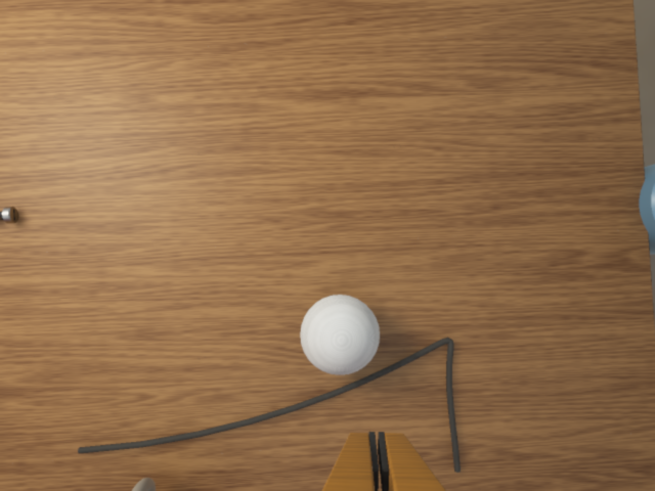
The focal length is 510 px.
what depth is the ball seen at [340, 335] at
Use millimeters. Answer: Depth: 393 mm.
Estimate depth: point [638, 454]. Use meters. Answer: Around 0.46 m.
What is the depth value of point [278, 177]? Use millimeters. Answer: It's about 464 mm away.
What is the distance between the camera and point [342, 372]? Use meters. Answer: The depth is 0.41 m.
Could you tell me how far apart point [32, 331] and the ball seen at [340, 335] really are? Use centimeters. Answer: About 28 cm apart.
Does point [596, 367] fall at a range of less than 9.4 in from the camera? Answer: Nope
